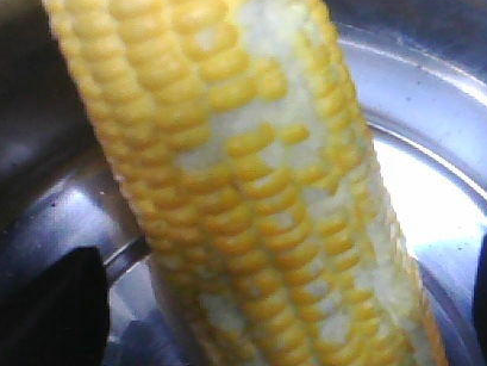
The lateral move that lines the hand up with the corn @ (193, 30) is 0.5 inches left.
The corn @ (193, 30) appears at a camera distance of 3.3 inches.
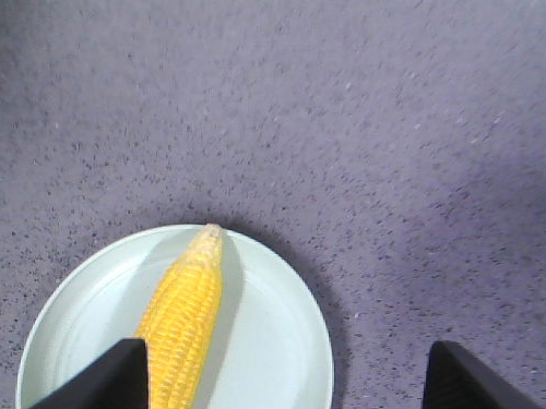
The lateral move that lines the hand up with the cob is 2.6 inches left.
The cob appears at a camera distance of 12.7 inches.
